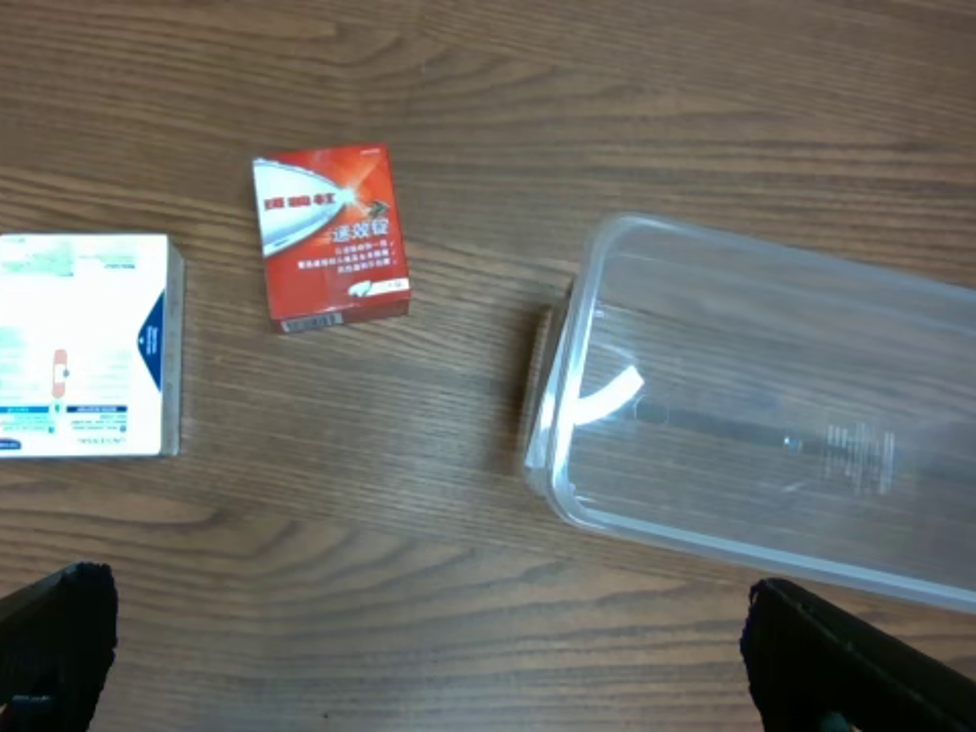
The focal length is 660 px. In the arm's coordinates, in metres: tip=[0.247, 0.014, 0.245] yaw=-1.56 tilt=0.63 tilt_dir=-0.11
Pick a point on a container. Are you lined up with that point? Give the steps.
Container: pixel (802, 407)
Spot straight below the gripper: (379, 512)
Error right in the picture: about 0.238 m
Error up in the picture: about 0.060 m
Picture right, in the arm's axes = (cos(yaw), sin(yaw)) = (cos(-1.56), sin(-1.56)) = (0.011, -1.000)
Picture up, in the arm's axes = (-sin(yaw), cos(yaw)) = (1.000, 0.011)
Move = error right * picture right + error up * picture up = 0.238 * (0.011, -1.000) + 0.060 * (1.000, 0.011) = (0.063, -0.237) m
Target = tip + move = (0.247, 0.014) + (0.063, -0.237) = (0.310, -0.223) m
Distance to move = sqrt(0.063^2 + (-0.237)^2) = 0.245 m
Lined up (within 0.02 m)? 0.245 >= 0.02, so no
